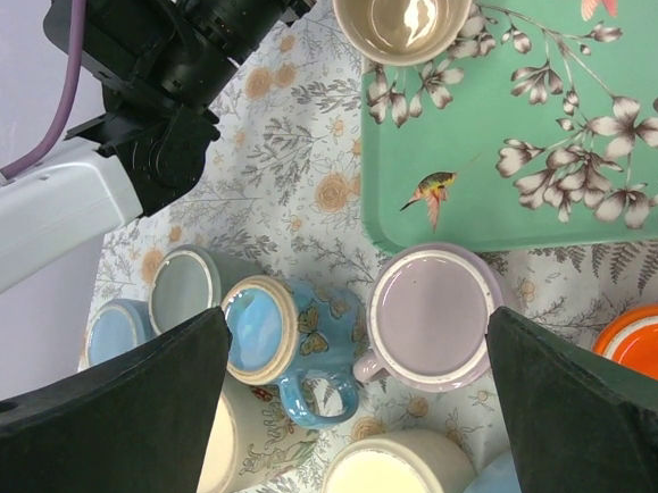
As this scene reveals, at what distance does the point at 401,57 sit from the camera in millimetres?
410

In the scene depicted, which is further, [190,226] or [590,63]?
[190,226]

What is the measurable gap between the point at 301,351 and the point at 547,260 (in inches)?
7.95

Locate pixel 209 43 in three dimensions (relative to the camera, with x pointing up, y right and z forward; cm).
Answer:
(14.3, -8.4, 35.4)

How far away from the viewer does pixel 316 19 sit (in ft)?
1.796

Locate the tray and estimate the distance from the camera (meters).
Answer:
(646, 93), 0.347 meters

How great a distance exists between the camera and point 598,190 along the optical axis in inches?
14.01

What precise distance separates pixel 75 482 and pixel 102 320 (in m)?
0.508

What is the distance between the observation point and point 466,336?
0.316m

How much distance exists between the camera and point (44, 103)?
68.4 cm

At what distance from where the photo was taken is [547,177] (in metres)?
0.378

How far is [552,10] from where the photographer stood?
396mm

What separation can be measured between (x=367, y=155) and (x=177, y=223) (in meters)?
0.282

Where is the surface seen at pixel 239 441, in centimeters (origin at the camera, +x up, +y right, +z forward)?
(-15.0, -6.9, 37.9)

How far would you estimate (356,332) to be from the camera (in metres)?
0.431

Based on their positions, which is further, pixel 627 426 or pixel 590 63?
pixel 590 63

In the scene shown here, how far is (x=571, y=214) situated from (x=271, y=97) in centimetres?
35.4

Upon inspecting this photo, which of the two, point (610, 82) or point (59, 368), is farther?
point (59, 368)
